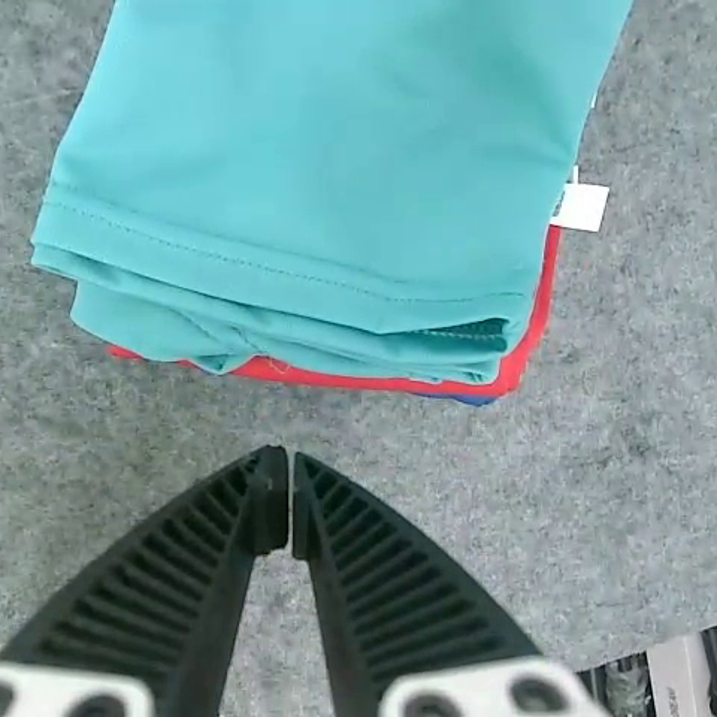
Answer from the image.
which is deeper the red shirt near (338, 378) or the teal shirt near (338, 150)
The red shirt

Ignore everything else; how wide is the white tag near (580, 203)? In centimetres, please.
1.2 cm

